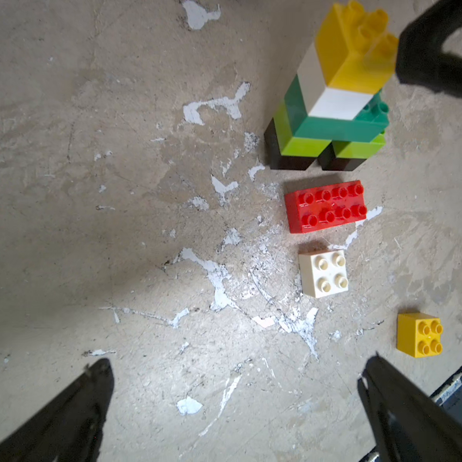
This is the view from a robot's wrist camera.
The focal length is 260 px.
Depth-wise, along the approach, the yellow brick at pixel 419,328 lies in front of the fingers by 108 millimetres.
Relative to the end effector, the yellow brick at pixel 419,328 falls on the right.
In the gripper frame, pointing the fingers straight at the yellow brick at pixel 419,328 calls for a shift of 160 millimetres to the right and 95 millimetres down.
